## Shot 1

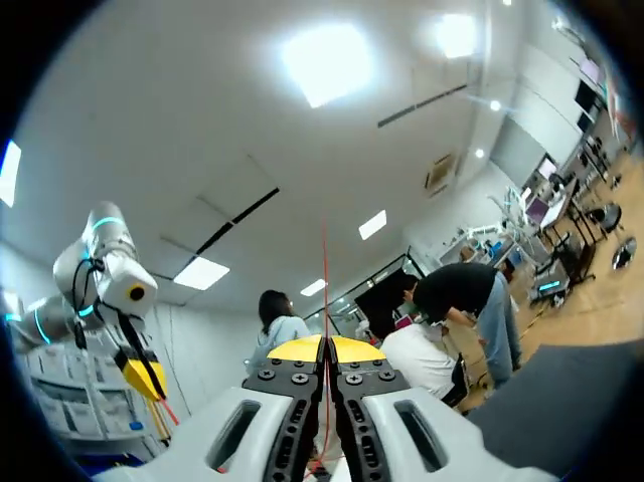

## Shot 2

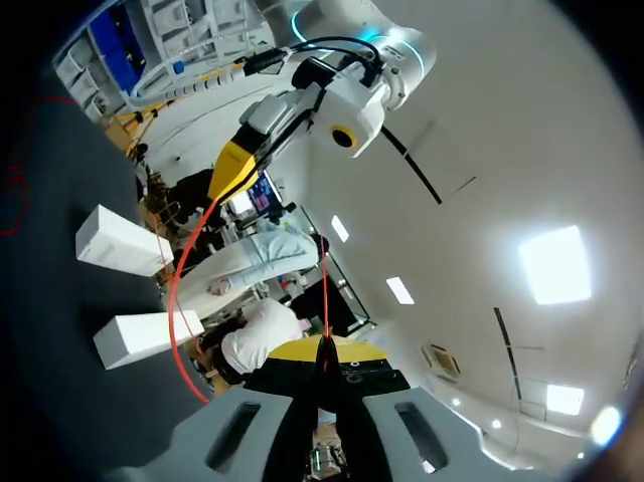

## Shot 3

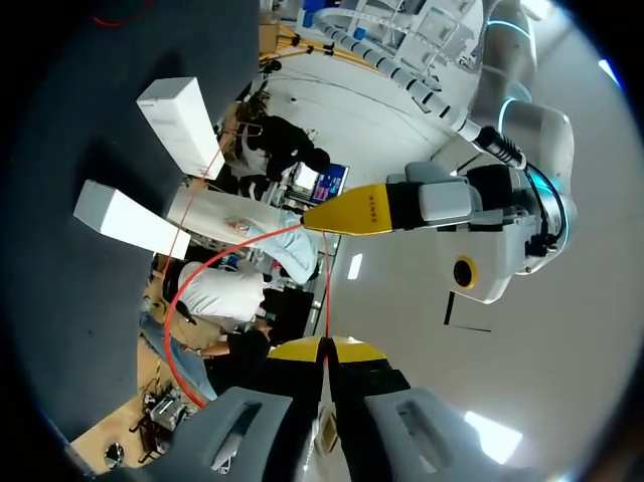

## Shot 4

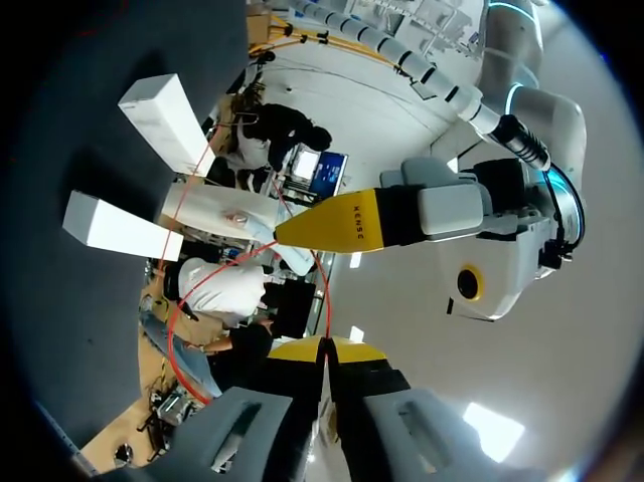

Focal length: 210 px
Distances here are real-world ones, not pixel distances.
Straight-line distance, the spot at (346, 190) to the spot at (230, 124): 4.0 m.
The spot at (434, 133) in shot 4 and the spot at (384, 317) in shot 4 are 2.8 m apart.
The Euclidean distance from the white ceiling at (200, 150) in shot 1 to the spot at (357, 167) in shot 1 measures 1.7 m.
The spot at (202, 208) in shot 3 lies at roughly 1.1 m from the camera.
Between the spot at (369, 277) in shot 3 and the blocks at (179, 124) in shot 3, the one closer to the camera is the blocks at (179, 124) in shot 3.
